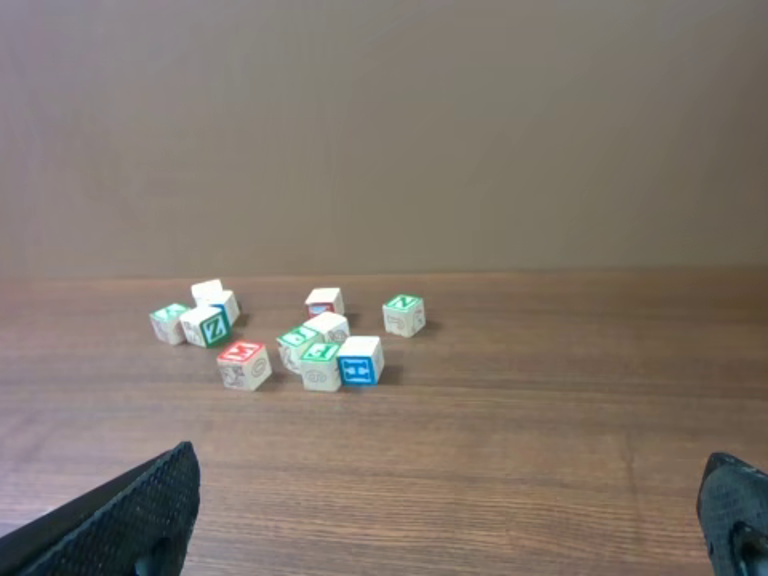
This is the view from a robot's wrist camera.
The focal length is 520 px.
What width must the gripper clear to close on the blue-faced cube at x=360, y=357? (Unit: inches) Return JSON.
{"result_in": 1.5}
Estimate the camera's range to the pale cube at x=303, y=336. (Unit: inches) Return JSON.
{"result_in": 18.2}
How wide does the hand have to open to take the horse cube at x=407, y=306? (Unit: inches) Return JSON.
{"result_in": 1.5}
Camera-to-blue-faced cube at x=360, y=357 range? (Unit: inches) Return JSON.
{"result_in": 16.9}
